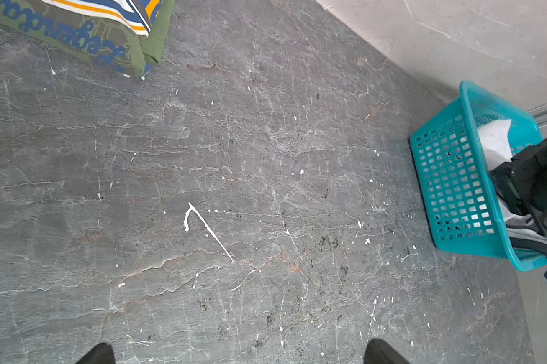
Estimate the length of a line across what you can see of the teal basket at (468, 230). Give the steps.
Physical size ≈ 24.6 cm
Edges: (473, 84), (480, 255)
Size in pixels = √((480 - 473)² + (255 - 84)²) = 171 px
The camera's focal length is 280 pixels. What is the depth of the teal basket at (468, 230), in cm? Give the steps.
Depth = focal length × physical size / size in pixels = 280 × 24.6 / 171 = 40.3 cm
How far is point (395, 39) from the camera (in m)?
0.54
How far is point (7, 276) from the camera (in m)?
0.19
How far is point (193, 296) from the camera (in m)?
0.24
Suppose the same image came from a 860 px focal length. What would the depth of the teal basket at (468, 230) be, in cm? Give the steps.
Depth = focal length × physical size / size in pixels = 860 × 24.6 / 171 = 123.7 cm
